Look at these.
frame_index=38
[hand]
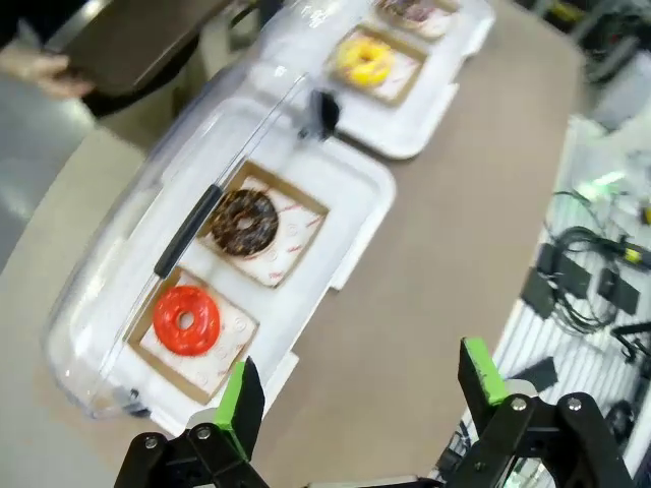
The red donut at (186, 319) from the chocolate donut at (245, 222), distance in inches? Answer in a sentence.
I'd say 5.9 inches.
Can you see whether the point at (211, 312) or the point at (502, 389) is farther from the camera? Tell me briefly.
Farther: the point at (211, 312)
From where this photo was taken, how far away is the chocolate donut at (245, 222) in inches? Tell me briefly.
Around 18.7 inches.
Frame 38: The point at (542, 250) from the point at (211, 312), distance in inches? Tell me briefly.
Roughly 24.8 inches in a straight line.
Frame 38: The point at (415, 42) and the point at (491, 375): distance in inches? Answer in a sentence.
I'd say 25.2 inches.
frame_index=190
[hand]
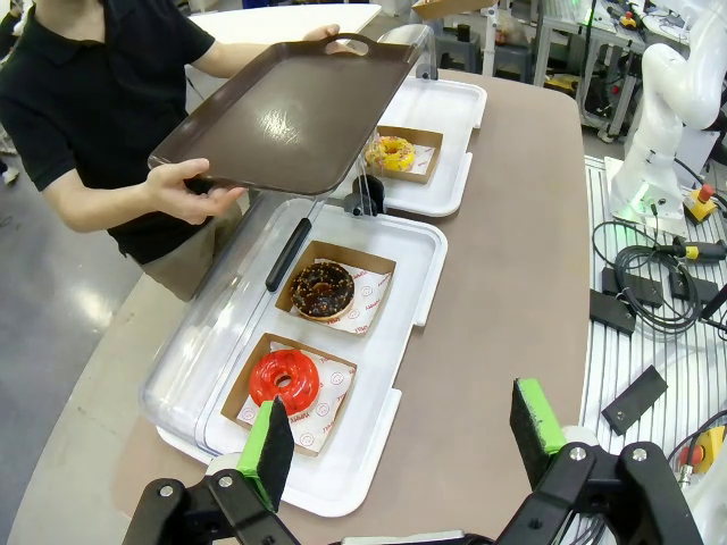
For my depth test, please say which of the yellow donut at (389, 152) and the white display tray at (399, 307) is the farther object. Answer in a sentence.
The yellow donut, it's more distant.
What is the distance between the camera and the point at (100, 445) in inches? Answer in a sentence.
It's 51.8 inches away.
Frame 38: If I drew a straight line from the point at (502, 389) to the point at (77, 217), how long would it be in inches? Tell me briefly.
~67.3 inches
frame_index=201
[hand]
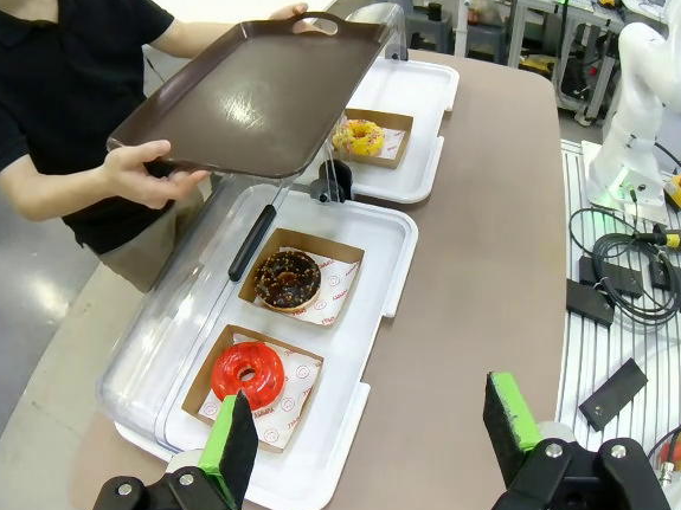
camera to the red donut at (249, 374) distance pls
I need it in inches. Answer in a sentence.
The depth is 20.1 inches.
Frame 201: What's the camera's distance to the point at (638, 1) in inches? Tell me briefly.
About 66.1 inches.
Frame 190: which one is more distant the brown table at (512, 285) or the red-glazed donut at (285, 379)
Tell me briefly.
Farther: the brown table
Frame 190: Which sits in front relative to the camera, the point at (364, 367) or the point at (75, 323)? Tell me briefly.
The point at (364, 367).
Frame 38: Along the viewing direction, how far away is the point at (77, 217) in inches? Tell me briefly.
53.7 inches from the camera.
